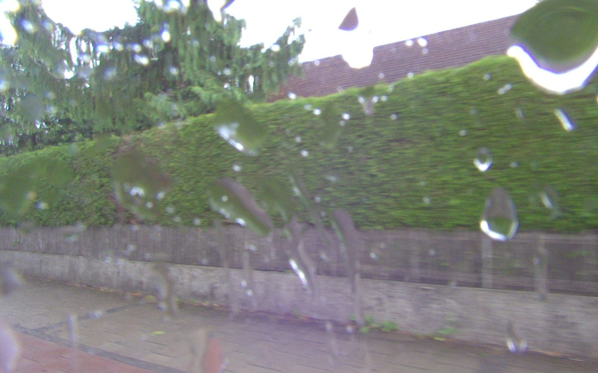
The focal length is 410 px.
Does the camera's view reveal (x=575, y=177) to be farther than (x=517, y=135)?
No

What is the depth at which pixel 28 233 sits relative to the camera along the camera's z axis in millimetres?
9329

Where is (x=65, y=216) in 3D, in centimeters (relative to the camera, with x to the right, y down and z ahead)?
(-438, 56, 812)

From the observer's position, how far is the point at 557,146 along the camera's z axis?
136 inches

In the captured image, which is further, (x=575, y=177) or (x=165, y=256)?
(x=165, y=256)

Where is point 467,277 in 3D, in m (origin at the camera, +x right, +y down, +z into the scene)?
(1.64, 0.85, 3.87)

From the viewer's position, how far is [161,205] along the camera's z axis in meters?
6.46

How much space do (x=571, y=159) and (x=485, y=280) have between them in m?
1.27

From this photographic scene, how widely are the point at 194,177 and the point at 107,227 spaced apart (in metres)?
2.34

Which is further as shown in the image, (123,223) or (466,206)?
(123,223)

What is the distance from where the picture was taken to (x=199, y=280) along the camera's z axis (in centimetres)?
593

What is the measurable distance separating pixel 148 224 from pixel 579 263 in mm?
5831

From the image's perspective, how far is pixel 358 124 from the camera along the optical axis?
4557 mm

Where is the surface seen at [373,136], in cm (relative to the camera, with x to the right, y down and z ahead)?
(81, -52, 444)

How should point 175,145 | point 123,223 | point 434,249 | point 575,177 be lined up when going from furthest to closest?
point 123,223 → point 175,145 → point 434,249 → point 575,177

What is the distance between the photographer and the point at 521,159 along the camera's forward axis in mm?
3617

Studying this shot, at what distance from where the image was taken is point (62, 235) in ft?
27.5

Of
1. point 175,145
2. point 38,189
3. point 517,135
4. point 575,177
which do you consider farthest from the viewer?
point 38,189

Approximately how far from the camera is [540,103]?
141 inches

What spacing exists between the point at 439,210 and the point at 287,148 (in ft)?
6.47

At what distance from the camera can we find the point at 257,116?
5441 mm

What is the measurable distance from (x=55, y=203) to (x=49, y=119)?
8.36 meters

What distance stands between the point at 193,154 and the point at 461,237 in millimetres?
3873
